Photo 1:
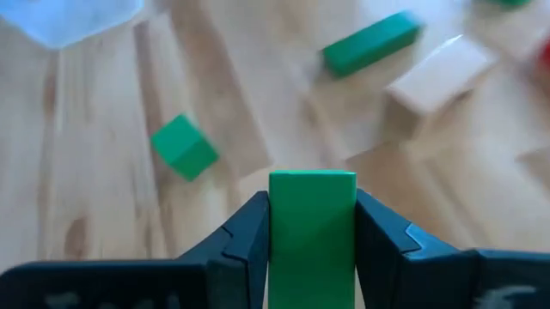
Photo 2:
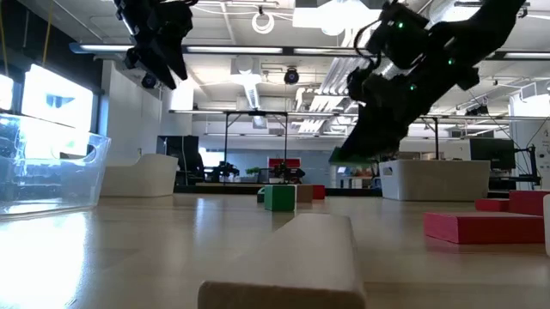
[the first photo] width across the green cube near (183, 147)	1.6 in
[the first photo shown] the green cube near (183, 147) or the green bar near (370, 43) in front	the green cube
